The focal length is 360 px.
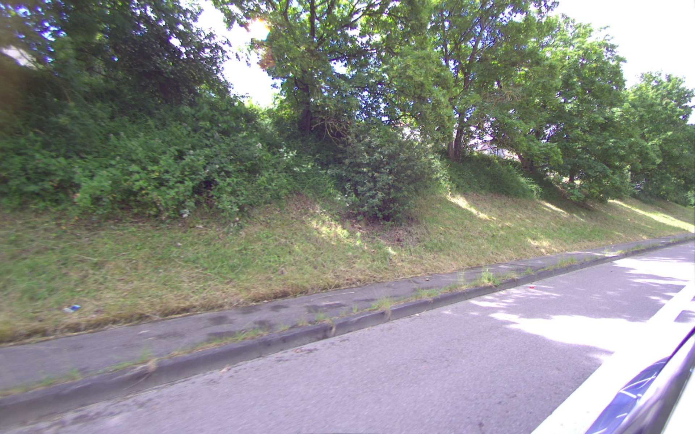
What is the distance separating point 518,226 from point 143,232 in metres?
13.8

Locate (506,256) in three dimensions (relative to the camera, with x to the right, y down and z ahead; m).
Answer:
(4.86, 1.25, 10.66)

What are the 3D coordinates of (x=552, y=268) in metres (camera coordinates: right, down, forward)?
(5.17, 1.33, 8.87)

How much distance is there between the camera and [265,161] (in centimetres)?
1034

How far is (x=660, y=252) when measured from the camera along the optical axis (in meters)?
14.5

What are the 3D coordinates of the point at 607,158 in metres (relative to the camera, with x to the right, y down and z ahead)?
(19.03, -3.78, 25.87)

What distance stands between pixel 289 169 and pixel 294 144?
1.40 metres

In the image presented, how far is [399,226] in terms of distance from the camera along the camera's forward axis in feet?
34.8

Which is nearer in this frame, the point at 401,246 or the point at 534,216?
the point at 401,246

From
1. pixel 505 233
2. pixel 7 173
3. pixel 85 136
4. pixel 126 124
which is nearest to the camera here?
pixel 7 173

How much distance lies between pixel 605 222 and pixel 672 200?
39.5 metres

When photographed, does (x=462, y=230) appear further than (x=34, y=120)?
Yes

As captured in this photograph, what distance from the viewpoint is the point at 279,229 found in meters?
8.25

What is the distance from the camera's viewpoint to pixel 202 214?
7700 mm

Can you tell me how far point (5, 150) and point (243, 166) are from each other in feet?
14.3

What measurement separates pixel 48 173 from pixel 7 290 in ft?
9.70

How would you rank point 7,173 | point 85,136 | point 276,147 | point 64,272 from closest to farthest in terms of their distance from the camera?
point 64,272
point 7,173
point 85,136
point 276,147

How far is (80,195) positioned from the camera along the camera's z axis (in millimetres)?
6622

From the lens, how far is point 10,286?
449cm

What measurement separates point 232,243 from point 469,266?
18.9 feet

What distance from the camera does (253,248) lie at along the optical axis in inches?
282

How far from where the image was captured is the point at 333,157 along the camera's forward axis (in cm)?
1317

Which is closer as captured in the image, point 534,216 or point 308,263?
point 308,263
